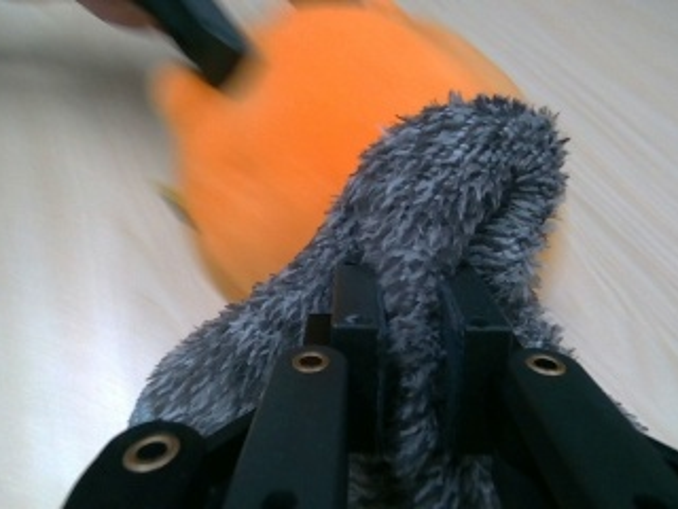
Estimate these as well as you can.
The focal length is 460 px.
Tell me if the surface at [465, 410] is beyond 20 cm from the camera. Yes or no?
no
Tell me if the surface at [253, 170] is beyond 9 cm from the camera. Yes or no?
yes
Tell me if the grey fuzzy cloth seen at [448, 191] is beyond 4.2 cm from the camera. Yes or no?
yes
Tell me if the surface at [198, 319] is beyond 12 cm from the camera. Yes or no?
yes
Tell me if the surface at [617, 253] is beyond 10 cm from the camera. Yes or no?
yes
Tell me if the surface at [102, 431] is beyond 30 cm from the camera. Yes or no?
no
